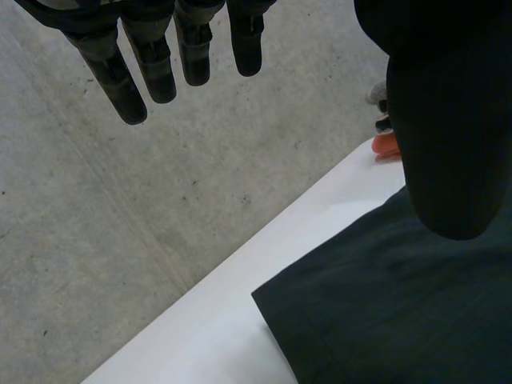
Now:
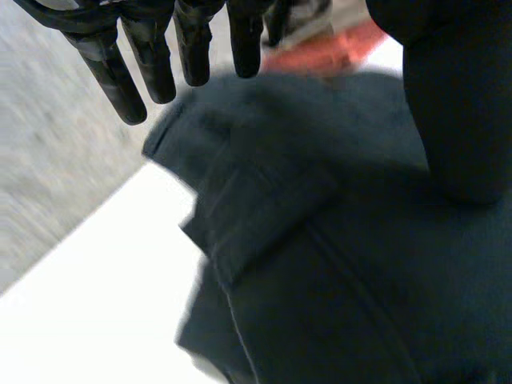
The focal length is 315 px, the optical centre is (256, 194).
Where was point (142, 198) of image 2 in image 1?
[265, 256]
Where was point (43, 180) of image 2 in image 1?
[183, 234]
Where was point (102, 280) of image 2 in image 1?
[240, 322]
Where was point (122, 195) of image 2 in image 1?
[243, 253]
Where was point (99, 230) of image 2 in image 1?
[226, 281]
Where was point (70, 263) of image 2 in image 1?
[204, 307]
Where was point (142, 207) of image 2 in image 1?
[268, 264]
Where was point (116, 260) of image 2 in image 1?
[251, 307]
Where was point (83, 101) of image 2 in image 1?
[219, 172]
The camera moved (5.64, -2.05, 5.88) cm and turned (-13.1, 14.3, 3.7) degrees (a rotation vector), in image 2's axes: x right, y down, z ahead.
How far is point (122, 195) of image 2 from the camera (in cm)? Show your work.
In image 1: (243, 253)
Lens distortion: small
Corrected for the turn = (243, 253) rotated by (13.1, -14.3, -3.7) degrees = (164, 184)
Disparity in x = 164 - 122 = 42 px
Pixels from centre = 164 - 256 = -92 px
Depth = (focal length · move right - pixels from centre · move ahead) / disparity = (315 · 5.64 - (-92) · 5.88) / 42 = (1776.6 - (-540.96)) / 42 = 2317.56 / 42 = 55.2 cm
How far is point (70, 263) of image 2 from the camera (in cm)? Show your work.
In image 1: (204, 307)
Lens distortion: small
Corrected for the turn = (204, 307) rotated by (13.1, -14.3, -3.7) degrees = (129, 241)
Disparity in x = 129 - 70 = 59 px
Pixels from centre = 129 - 256 = -127 px
Depth = (focal length · move right - pixels from centre · move ahead) / disparity = (315 · 5.64 - (-127) · 5.88) / 59 = (1776.6 - (-746.76)) / 59 = 2523.36 / 59 = 42.8 cm
